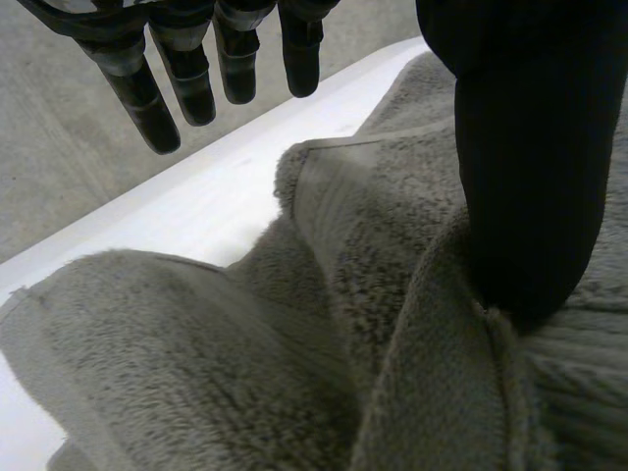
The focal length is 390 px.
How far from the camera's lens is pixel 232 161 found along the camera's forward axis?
46.7 centimetres

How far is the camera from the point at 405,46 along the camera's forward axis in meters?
0.724

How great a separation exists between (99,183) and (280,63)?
14.95 inches

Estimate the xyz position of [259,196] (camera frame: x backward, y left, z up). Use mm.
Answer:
(-328, 47, 36)

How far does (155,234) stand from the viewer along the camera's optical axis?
357 mm

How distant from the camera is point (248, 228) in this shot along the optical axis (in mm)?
280

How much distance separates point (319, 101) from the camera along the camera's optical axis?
23.11 inches

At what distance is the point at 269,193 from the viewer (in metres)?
0.323

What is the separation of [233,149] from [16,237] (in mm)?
322

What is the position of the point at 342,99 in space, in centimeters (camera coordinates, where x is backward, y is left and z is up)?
(-52.5, -3.8, 19.0)

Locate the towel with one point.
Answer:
(373, 255)

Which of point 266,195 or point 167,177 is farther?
point 167,177

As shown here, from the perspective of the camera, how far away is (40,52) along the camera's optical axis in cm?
50.6

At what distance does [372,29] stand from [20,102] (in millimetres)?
659

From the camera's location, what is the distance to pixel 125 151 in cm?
58.6

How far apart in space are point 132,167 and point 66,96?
12.6 centimetres

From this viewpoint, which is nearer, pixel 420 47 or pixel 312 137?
pixel 312 137
